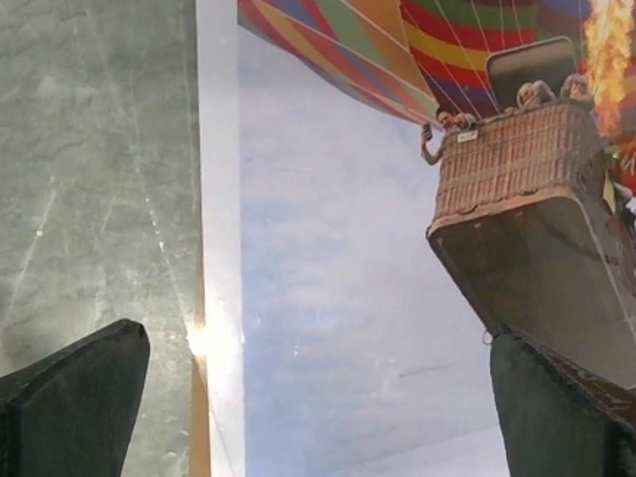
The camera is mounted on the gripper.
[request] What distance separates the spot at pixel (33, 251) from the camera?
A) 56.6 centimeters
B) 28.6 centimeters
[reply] B) 28.6 centimeters
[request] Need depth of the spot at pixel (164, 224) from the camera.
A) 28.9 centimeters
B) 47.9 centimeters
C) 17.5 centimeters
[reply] A) 28.9 centimeters
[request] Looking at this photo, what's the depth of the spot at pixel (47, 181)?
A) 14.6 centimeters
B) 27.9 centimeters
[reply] B) 27.9 centimeters
